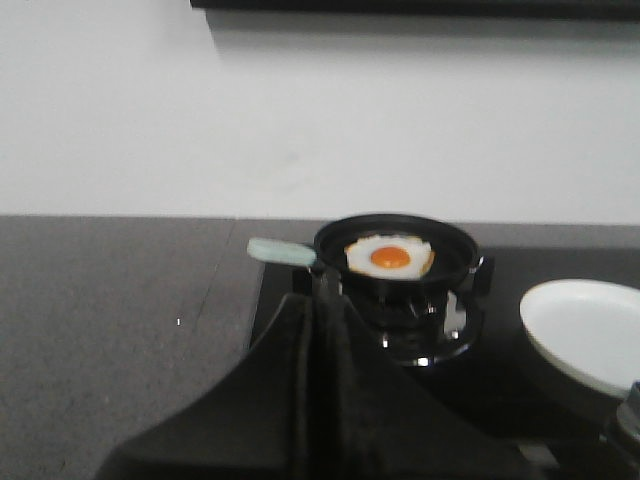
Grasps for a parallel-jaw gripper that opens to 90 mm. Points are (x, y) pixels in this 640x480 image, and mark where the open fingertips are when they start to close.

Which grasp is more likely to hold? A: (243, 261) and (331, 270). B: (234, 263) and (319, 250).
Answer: A

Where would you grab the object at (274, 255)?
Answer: [[237, 275], [327, 265]]

